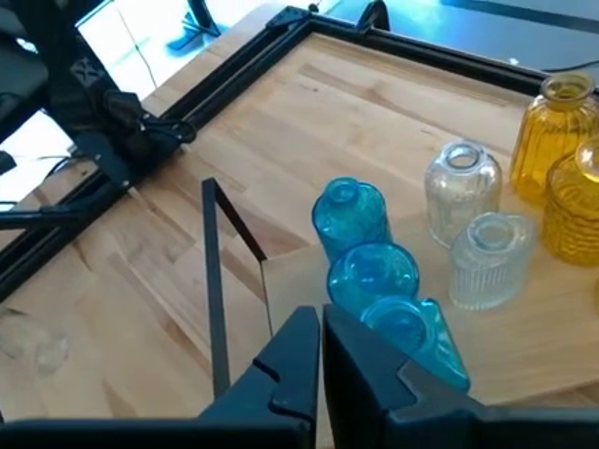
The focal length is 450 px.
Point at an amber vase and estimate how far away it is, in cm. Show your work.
Location: (563, 111)
Edges: (517, 194), (589, 77)
Span in the image = √((589 − 517)² + (194 − 77)²) = 137 px
Physical span ≈ 11.4 cm
Distance = focal length × physical span ÷ span in the image = 450 × 11.4 ÷ 137 = 37.4 cm
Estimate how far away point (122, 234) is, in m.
0.647
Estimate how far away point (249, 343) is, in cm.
48.5
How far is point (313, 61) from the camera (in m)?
0.728
